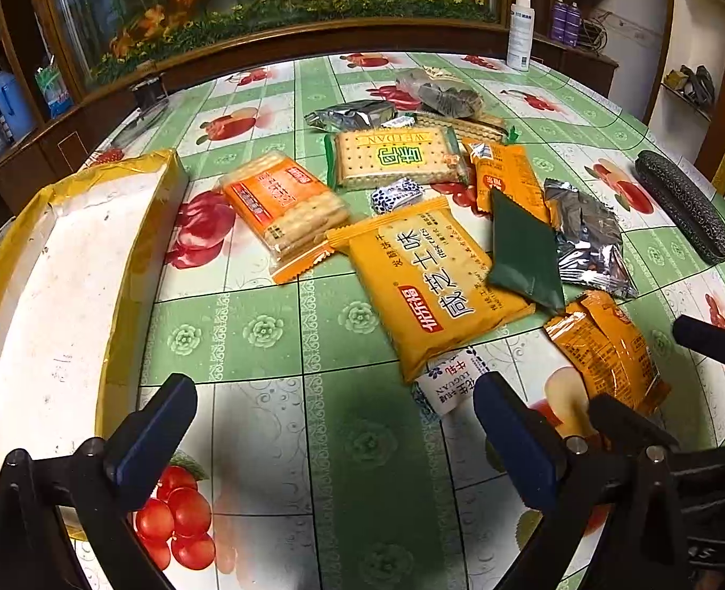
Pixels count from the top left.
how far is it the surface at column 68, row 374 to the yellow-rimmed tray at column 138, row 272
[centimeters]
9.2
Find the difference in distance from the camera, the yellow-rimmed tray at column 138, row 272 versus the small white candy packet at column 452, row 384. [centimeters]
2.4
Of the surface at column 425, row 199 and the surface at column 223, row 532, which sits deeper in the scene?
surface at column 425, row 199
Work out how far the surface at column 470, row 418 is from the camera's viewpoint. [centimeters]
14.0
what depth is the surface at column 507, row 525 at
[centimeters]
10.8
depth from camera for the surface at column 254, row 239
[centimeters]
21.1
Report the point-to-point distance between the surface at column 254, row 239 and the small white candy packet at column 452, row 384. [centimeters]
15.5
